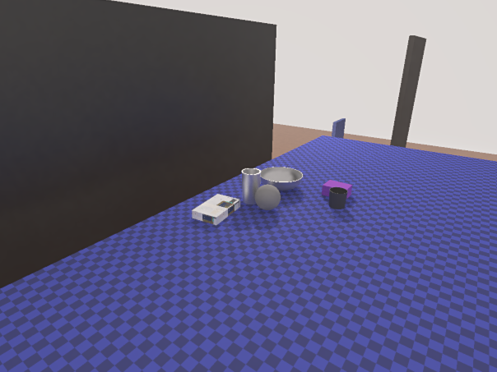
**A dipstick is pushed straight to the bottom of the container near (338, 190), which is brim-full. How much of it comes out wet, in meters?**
approximately 0.04 m

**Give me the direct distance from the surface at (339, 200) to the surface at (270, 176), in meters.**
approximately 0.25 m

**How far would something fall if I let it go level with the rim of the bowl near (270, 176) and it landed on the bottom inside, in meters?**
approximately 0.04 m

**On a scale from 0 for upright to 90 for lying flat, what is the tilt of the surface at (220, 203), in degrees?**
approximately 90 deg

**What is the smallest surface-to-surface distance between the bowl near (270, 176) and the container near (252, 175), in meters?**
approximately 0.04 m

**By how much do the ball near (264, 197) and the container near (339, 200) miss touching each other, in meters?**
approximately 0.13 m

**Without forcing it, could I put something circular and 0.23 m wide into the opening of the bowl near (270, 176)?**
no

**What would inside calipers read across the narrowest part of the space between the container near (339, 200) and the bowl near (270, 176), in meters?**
approximately 0.10 m

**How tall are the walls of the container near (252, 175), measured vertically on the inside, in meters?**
approximately 0.09 m

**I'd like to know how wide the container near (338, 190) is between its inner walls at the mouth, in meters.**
approximately 0.04 m

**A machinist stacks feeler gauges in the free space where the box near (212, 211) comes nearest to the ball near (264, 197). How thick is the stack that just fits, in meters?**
approximately 0.04 m

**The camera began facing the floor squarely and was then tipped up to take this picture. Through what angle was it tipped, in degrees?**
approximately 67 deg

